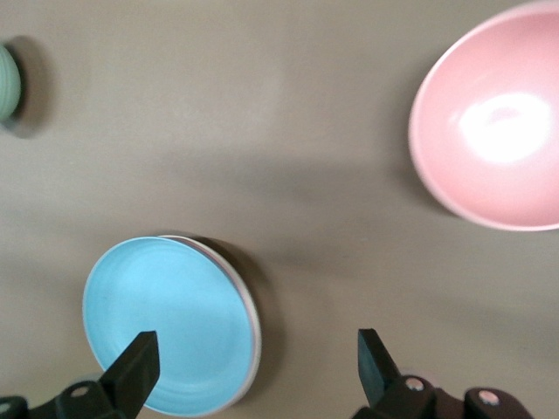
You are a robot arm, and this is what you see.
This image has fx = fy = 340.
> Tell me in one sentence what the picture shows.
Two dark gripper fingers are above a plain greyish surface holding a blue plate stacked on a pale one, a shiny pink bowl and part of a mint green item.
> Between the blue plate near (167, 323) and pixel (194, 22), what's the distance? Use cm. Round it.
32
> If I'm looking through this camera, how far away is pixel (234, 253)? Use cm. Round it.
36
> Is pixel (367, 42) or the blue plate near (167, 323) the nearer one?
pixel (367, 42)
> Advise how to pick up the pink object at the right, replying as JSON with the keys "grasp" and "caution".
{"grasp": "Pinch the rim with one finger inside and one outside, then lift straight up.", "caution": "Grip gently and keep it level, as the glossy surface may slip."}
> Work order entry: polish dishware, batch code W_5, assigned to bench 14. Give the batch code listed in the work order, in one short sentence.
The batch code is W_5.
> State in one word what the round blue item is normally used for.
Eating
> Which is nearer to us in this shot, pixel (372, 402) or pixel (251, 398)?
pixel (372, 402)
